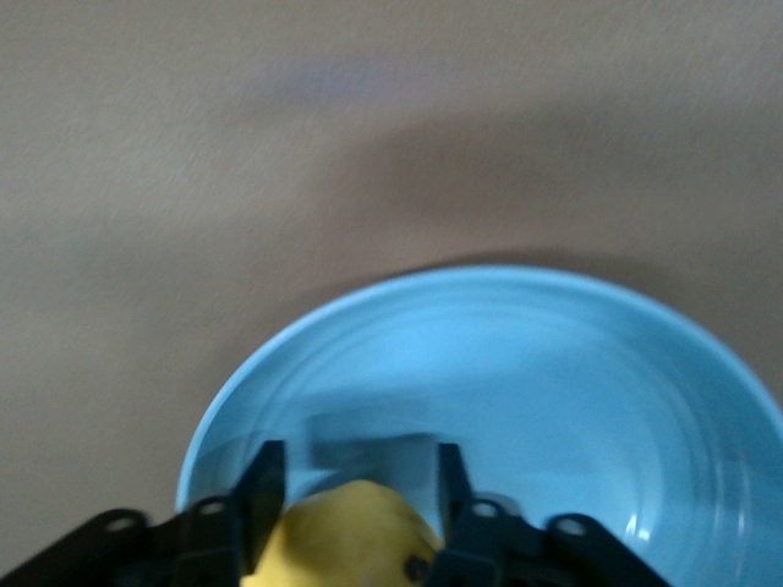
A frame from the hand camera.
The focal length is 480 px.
Should a planner that only sees the left half of the picture be able to grasp the light-blue plate near (x=551, y=379)? Answer: no
If something struck the light-blue plate near (x=551, y=379) on its left as seen in the photo, would the light-blue plate near (x=551, y=379) move toward the edge or the middle of the frame? Answer: the edge
